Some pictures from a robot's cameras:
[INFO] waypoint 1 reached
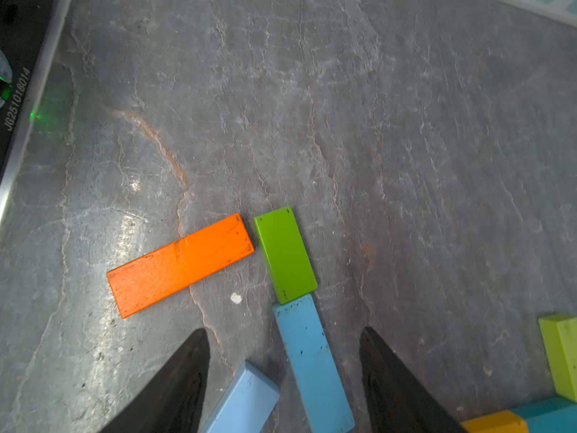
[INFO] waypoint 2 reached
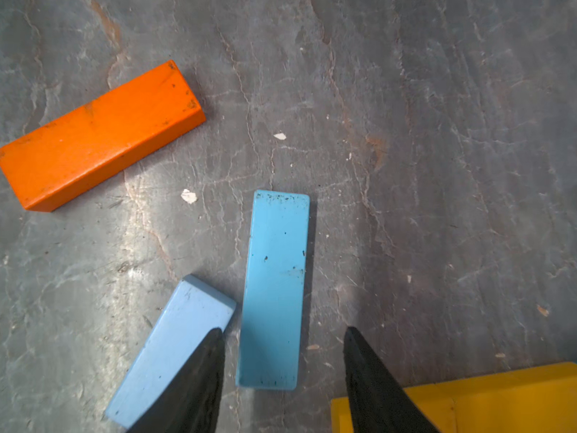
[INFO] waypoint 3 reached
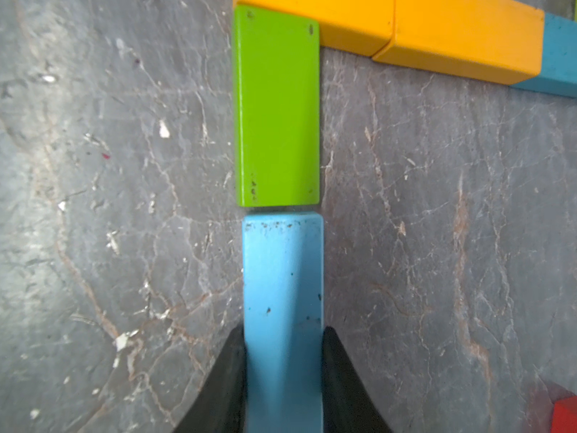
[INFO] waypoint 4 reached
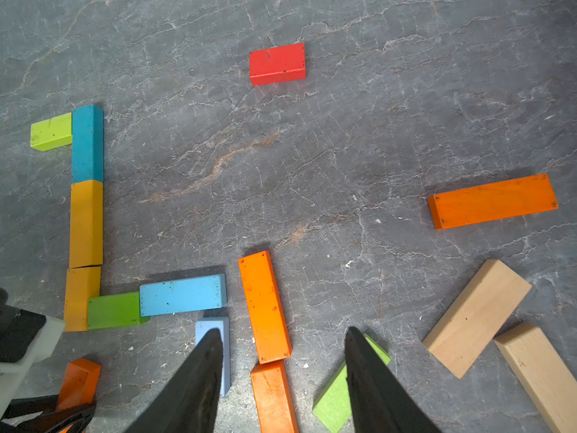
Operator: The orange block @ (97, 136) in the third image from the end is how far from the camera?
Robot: ~0.111 m
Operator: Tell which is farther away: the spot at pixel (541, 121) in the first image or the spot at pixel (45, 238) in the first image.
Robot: the spot at pixel (541, 121) in the first image
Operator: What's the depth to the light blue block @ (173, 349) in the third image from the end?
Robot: ~0.110 m
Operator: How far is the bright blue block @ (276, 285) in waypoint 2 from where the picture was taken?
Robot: ~0.119 m
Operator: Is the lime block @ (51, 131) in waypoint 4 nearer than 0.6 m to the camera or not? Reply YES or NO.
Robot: YES
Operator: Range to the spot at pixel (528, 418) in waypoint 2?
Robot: ~0.131 m
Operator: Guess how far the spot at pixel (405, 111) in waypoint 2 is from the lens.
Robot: ~0.152 m
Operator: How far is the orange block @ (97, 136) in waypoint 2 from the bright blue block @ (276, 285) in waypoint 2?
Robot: ~0.107 m
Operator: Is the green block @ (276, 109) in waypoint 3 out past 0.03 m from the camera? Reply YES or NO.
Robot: YES
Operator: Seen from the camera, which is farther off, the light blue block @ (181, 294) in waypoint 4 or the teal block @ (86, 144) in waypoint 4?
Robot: the teal block
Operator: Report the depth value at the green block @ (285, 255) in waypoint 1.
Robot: ~0.176 m
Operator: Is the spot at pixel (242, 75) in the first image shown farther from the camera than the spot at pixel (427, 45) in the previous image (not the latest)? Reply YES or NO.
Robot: YES
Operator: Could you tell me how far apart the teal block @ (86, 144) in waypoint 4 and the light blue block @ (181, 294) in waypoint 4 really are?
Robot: ~0.206 m
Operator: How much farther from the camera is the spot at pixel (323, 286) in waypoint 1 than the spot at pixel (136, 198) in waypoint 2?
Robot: 0.068 m
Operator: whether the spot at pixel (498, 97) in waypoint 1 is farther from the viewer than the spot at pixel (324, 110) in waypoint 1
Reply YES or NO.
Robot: YES
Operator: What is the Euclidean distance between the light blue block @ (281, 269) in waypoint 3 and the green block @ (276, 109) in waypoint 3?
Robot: ~0.052 m
